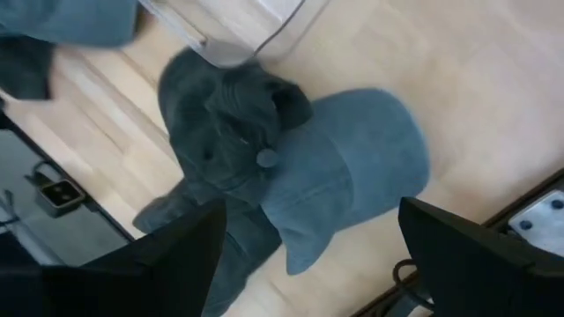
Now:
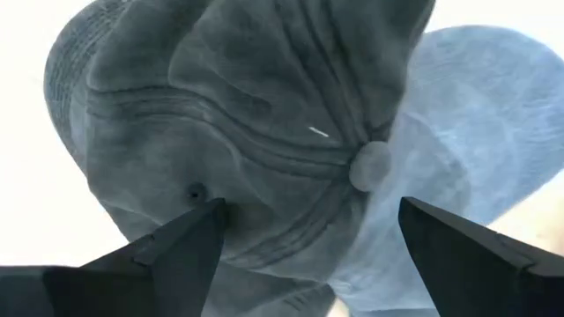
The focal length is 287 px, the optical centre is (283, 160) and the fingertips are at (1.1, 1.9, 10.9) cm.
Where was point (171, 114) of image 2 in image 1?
[204, 121]
